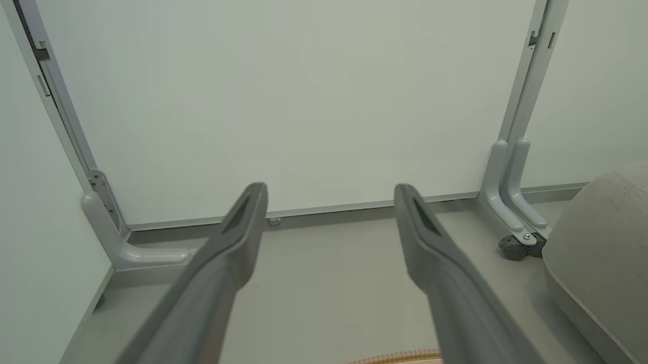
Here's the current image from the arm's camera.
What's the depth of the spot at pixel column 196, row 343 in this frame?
0.062 m
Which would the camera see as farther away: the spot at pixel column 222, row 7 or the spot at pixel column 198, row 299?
The spot at pixel column 222, row 7
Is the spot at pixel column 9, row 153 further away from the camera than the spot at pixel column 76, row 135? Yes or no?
No
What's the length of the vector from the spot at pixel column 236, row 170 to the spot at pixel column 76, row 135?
0.325 m
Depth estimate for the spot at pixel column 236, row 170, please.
0.734 m
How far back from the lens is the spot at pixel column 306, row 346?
0.597 m
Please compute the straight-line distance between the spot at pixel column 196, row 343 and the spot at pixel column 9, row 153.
0.543 m
